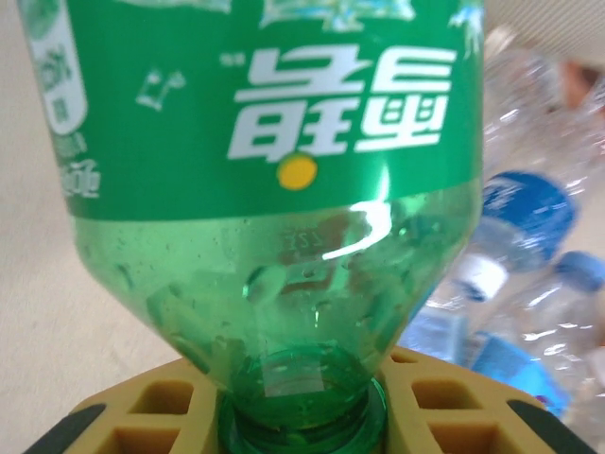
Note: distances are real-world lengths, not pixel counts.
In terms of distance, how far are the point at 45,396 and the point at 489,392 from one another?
26.2 centimetres

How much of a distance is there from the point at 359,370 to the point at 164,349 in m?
0.218

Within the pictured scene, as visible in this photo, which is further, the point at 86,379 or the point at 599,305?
the point at 599,305

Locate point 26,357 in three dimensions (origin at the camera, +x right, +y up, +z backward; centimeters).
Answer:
(-17.1, -8.4, -23.0)

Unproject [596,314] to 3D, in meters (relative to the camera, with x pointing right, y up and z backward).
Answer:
(0.232, -0.070, -0.283)

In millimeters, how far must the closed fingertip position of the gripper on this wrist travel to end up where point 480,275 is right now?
190

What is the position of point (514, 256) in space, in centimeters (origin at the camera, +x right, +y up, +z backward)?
(14.4, -2.1, -24.4)

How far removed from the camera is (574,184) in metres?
0.320

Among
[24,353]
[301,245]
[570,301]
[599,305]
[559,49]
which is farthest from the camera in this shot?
[559,49]

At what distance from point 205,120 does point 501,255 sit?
0.251 m

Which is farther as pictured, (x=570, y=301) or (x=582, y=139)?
(x=582, y=139)

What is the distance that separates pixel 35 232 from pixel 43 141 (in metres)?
0.065

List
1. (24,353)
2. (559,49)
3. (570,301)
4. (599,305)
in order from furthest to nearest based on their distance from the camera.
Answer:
(559,49) > (599,305) > (570,301) > (24,353)

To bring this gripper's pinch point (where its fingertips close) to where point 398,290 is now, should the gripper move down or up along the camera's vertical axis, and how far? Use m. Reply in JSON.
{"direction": "up", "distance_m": 0.024}

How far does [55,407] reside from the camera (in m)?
0.227

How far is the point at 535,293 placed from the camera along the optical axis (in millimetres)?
265

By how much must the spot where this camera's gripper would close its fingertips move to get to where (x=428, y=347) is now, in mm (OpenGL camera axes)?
(76, -39, -124)

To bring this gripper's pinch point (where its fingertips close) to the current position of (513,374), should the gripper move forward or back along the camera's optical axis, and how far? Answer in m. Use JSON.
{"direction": "forward", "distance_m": 0.133}

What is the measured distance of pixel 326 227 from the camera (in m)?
0.048

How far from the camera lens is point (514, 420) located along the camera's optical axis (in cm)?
5.6

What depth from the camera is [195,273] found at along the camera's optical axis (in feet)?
0.161

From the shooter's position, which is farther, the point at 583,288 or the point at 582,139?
the point at 582,139

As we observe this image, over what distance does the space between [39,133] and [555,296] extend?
15.27 inches

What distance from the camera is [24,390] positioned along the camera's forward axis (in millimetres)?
226

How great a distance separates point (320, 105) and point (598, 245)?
0.373 meters

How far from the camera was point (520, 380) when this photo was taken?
0.738 feet

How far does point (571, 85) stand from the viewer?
28.4cm
